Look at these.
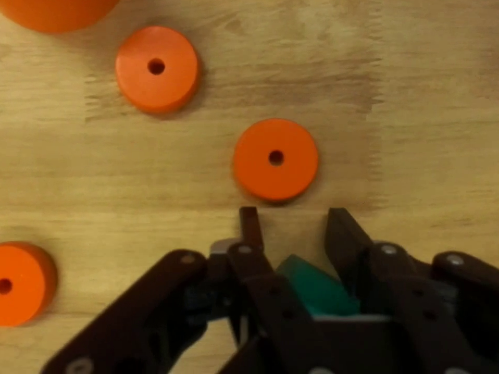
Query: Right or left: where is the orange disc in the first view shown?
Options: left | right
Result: left
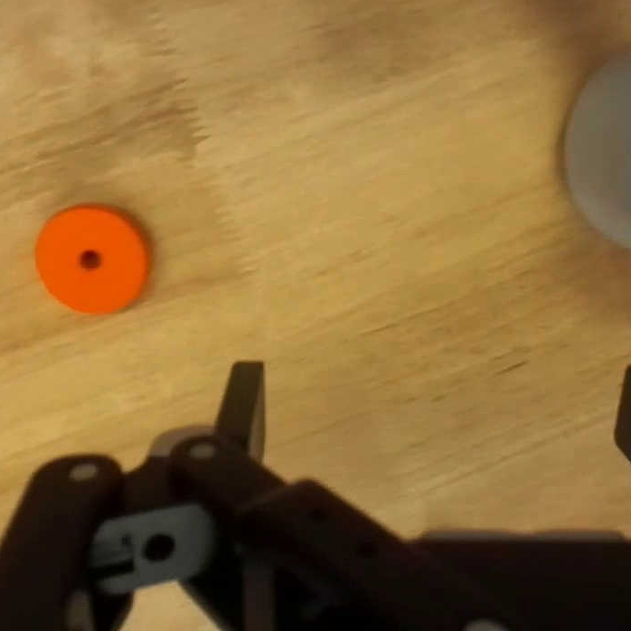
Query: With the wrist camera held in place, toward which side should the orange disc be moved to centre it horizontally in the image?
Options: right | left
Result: right
